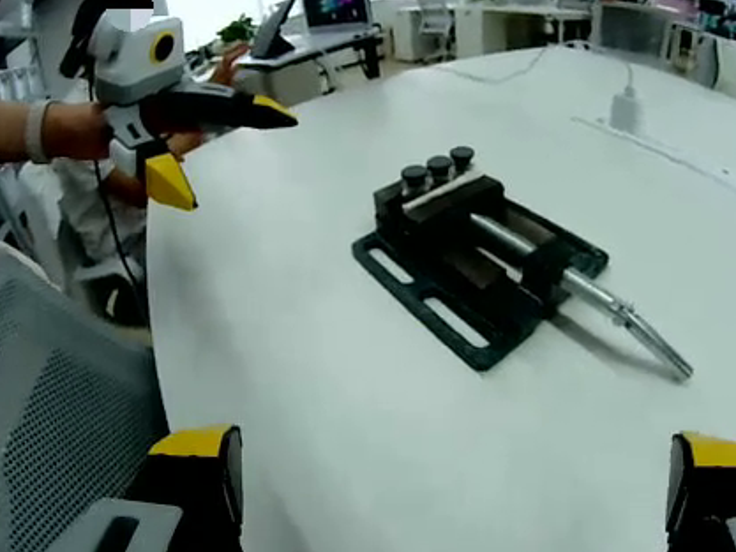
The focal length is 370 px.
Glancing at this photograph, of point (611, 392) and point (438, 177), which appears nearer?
point (611, 392)

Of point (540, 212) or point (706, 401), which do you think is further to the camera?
point (540, 212)

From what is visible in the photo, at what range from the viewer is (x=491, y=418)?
0.573 feet

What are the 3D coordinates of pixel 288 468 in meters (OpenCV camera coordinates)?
(-0.047, 0.101, 0.179)

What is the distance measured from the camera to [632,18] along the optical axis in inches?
50.88

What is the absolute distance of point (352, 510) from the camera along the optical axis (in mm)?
156

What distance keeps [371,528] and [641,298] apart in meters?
0.216

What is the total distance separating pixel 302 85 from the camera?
278.7 centimetres

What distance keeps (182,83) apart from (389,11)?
14.399ft

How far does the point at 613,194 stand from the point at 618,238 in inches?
2.80

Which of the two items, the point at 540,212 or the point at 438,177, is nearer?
the point at 438,177

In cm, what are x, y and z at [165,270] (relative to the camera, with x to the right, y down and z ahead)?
(-21.0, -0.3, 34.5)

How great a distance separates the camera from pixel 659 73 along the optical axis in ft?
2.066

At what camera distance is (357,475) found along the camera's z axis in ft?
0.555

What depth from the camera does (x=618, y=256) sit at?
0.762 feet

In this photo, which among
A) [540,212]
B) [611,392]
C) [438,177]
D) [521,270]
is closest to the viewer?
[611,392]

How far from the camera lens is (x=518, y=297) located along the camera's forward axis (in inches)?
7.92

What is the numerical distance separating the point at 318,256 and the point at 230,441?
0.698 ft

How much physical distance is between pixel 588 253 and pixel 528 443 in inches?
5.90

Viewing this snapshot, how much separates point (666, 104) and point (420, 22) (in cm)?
396.6

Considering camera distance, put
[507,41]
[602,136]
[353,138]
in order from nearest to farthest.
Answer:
1. [602,136]
2. [353,138]
3. [507,41]

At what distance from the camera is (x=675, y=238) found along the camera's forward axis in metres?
0.229

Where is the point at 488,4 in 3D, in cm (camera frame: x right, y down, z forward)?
(108.4, -279.7, 295.0)
